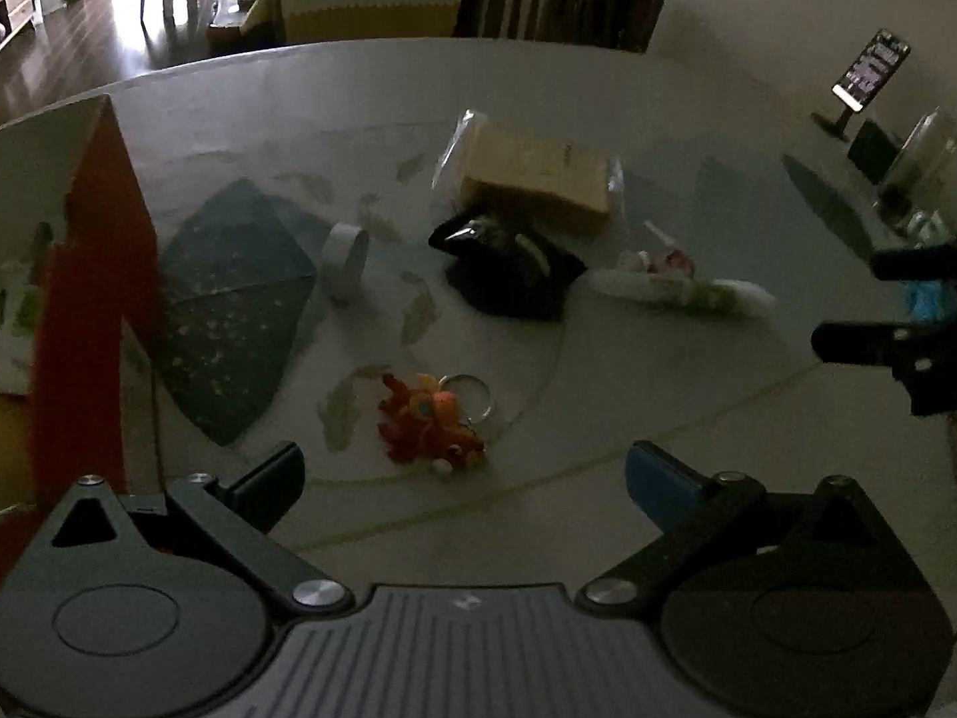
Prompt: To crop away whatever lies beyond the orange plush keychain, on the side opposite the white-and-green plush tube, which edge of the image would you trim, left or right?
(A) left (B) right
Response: (A)

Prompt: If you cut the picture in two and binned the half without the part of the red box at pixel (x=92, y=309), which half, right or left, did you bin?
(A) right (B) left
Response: (A)

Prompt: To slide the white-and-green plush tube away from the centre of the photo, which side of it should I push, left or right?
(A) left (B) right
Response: (A)

